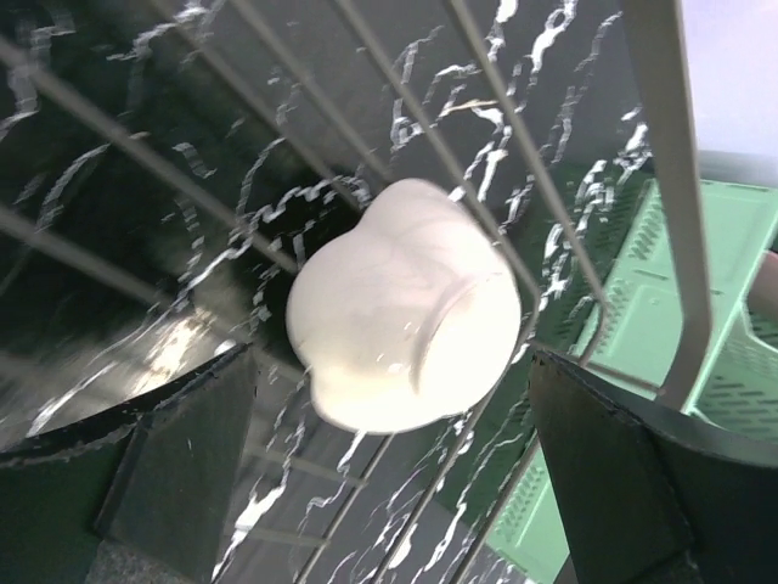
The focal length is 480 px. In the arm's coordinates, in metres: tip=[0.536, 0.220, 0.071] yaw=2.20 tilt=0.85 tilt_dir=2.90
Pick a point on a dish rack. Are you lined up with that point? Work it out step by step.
Dish rack: pixel (658, 256)
Where the gripper would land if lowered vertically: (388, 359)
Gap right in the image: about 0.295 m
Gap up in the image: about -0.030 m, ignoring height (the point only appears above the landing spot because of the viewpoint)
Image right, in the arm's axes = (cos(yaw), sin(yaw)) = (cos(2.20), sin(2.20)) = (-0.589, 0.808)
Image up, in the arm's axes = (-sin(yaw), cos(yaw)) = (-0.808, -0.589)
Move = gap right * image right + gap up * image up = 0.295 * (-0.589, 0.808) + (-0.030) * (-0.808, -0.589) = (-0.150, 0.256) m
Goal = tip + move = (0.536, 0.220) + (-0.150, 0.256) = (0.386, 0.476) m
Distance to move = sqrt((-0.150)^2 + 0.256^2) = 0.297 m
Lined up (within 0.02 m)? 0.297 >= 0.02, so no
